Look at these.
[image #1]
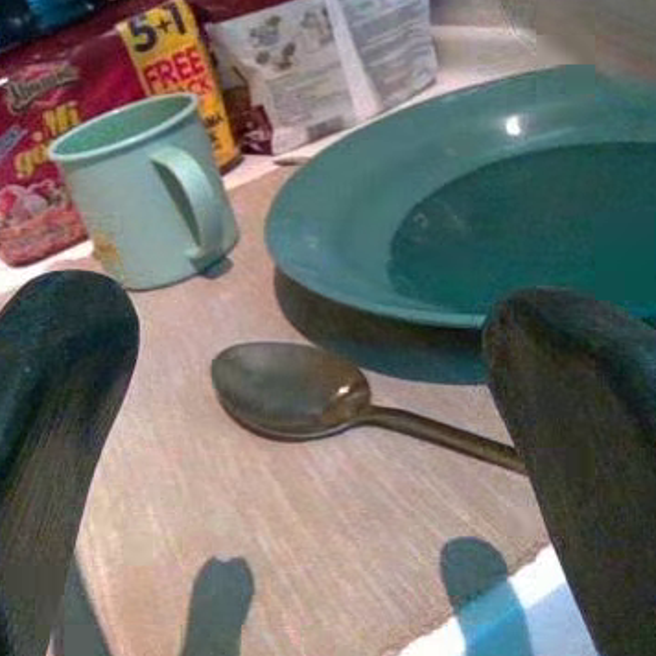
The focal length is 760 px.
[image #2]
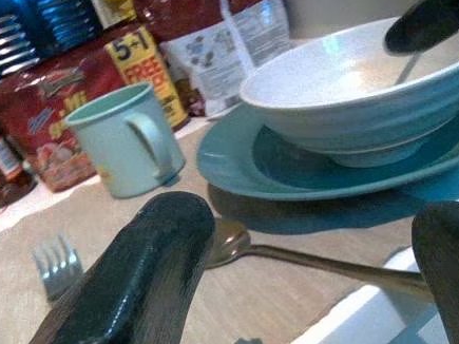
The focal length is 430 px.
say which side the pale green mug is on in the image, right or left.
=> left
